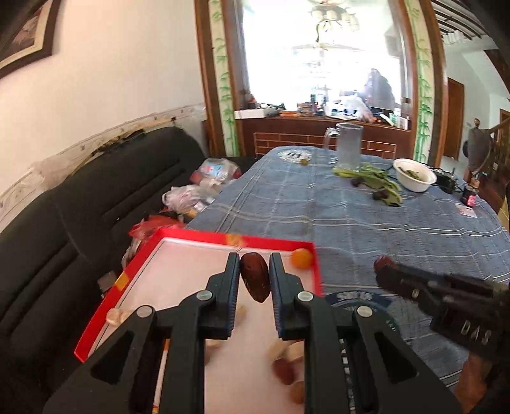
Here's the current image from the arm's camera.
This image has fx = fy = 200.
> closer one? the white bowl @ (x=414, y=179) / the red tray @ (x=204, y=237)
The red tray, by the look of it.
> How wide does the orange fruit @ (x=301, y=259) measure?
I'd estimate 31 millimeters.
> How far off is the table @ (x=367, y=223) from whoever took this picture?
I'd say 336 millimeters.
> How far into the scene is the dark red date @ (x=254, y=276), counting from the camera?
Estimated at 112 millimeters.
